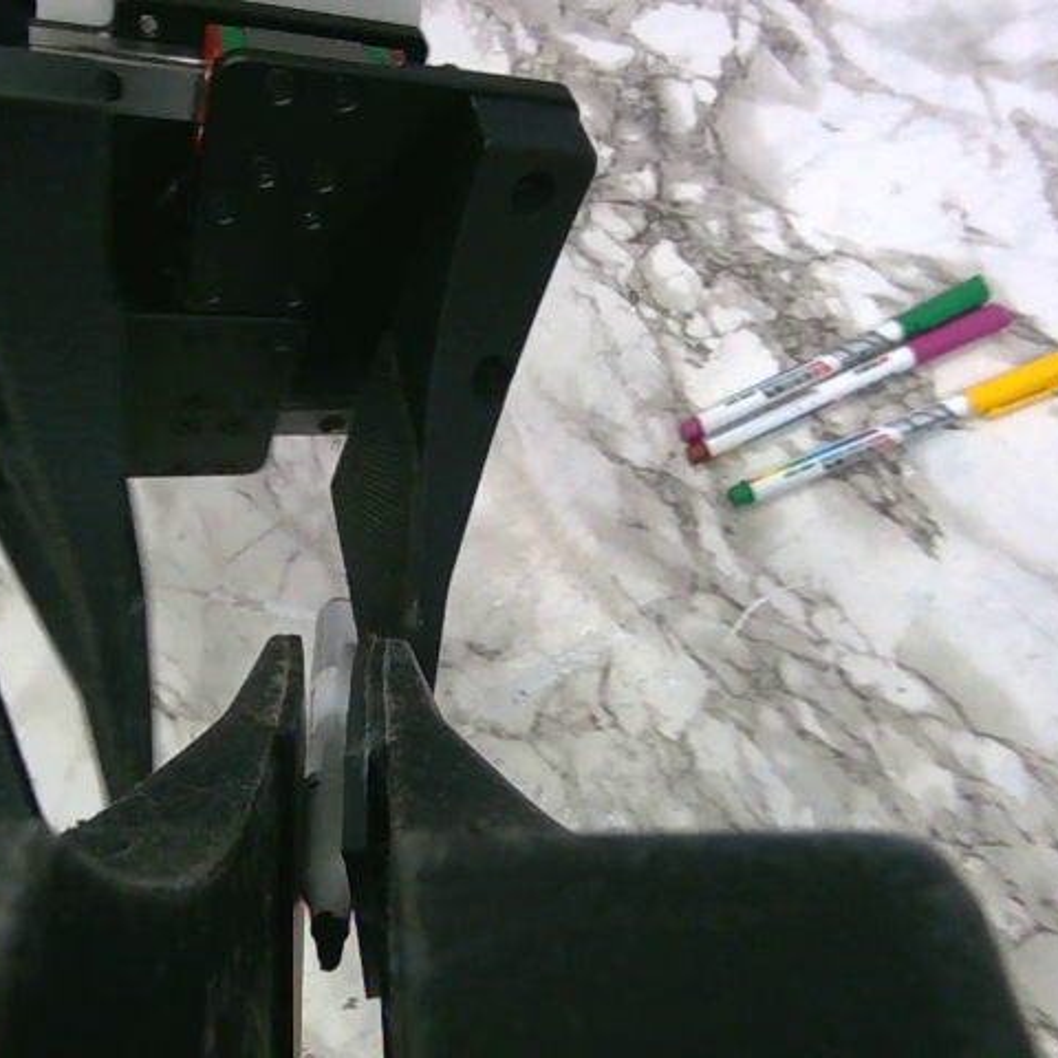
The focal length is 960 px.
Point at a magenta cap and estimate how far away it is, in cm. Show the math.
Pixel: (981, 320)
Edge pixels: (916, 350), (1009, 310)
Span in pixels = √((1009 − 916)² + (350 − 310)²) = 101 px
Physical span ≈ 4.1 cm
Depth = focal length × physical span / span in pixels = 960 × 4.1 / 101 = 39.0 cm
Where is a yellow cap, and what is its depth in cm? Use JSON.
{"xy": [1026, 384], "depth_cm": 37.8}
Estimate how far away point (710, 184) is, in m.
0.451
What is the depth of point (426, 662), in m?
0.176
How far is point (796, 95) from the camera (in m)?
0.458
